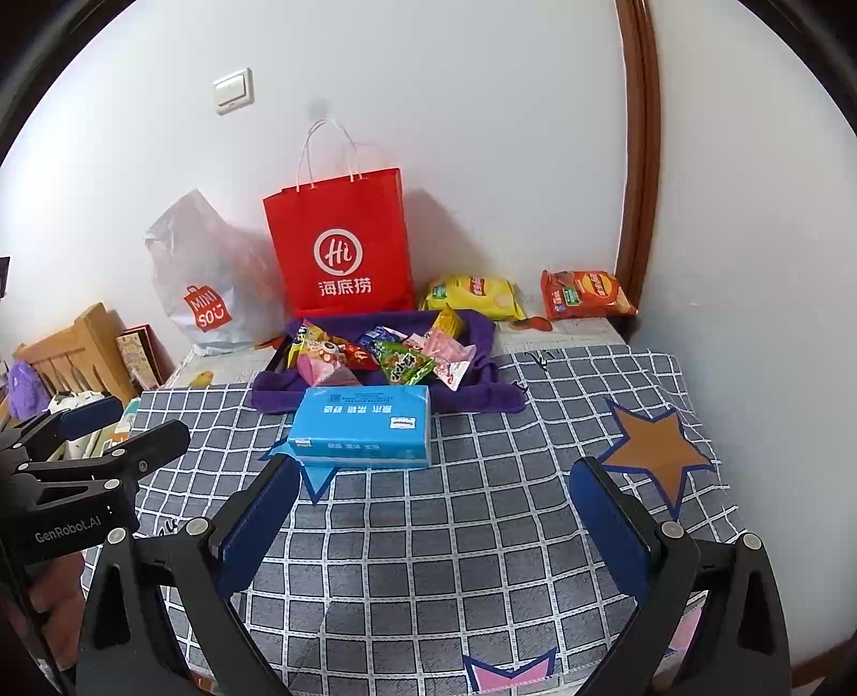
Prompt: Which way does the white plastic bag @ 218,281 travel if it's shoved inward, toward the photo's middle, left or right?
1: right 2: left
Response: 1

Prompt: Rotate the picture 90 degrees anticlockwise: which edge, bottom or top, is the orange chip bag @ 569,293 now closer to?
1: top 2: bottom
Response: 1

Prompt: To remove the part of the purple cloth @ 278,392 from the shot by discarding one half, left or right, which half goes?
1: left 2: right
Response: 1

